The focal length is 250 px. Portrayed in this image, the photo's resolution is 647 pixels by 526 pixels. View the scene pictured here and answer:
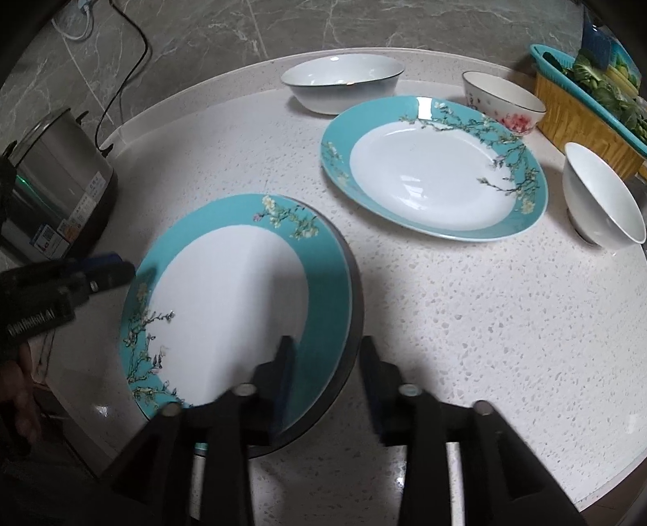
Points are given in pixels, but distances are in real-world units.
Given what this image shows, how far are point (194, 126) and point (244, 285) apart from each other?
38.2 centimetres

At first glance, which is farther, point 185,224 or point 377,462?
point 185,224

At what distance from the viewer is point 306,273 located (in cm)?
16.6

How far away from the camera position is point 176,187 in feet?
0.905

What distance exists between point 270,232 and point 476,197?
0.600 feet

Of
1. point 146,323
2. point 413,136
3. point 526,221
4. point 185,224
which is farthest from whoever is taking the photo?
point 413,136

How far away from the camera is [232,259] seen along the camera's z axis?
19.2 centimetres

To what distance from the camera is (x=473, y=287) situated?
0.155m

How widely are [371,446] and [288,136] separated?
1.040 feet

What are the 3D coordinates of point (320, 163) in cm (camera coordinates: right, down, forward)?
(-0.3, -10.1, 24.1)

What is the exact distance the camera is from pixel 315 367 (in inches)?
5.03

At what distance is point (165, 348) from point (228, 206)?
0.130 m

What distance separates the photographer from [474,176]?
206 millimetres

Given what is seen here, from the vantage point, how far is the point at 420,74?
1.051 ft

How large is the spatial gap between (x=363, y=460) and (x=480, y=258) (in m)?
0.163

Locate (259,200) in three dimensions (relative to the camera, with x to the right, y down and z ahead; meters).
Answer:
(-0.052, -0.051, 0.197)

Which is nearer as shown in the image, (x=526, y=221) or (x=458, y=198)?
(x=526, y=221)

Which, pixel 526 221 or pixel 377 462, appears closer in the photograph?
pixel 377 462

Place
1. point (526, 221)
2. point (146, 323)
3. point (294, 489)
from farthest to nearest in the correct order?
point (146, 323) > point (526, 221) > point (294, 489)

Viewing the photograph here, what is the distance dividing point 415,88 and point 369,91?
16.6 centimetres

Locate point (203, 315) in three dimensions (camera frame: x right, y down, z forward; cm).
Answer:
(-9.2, 3.9, 17.4)

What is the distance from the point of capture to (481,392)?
121 mm

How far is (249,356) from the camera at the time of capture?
0.152 metres
